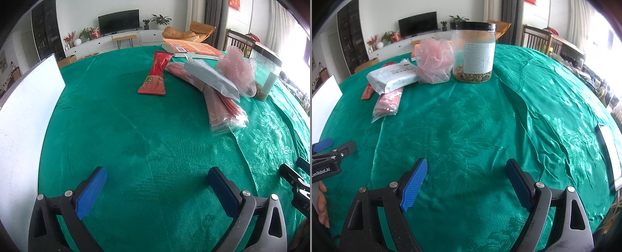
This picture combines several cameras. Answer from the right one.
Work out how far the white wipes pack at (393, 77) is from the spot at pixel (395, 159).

Roughly 5.8 inches.

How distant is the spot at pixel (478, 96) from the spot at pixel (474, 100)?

Roughly 0.5 inches.

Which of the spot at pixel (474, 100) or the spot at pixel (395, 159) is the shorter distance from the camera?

The spot at pixel (395, 159).

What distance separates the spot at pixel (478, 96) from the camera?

Roughly 7.7 inches.

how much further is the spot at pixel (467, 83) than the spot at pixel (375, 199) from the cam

Roughly 6.7 inches.

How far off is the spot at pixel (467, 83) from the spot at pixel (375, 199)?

Roughly 8.9 inches.

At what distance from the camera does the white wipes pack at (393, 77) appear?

Roughly 6.9 inches.

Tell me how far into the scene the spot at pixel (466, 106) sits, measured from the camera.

Roughly 7.1 inches.

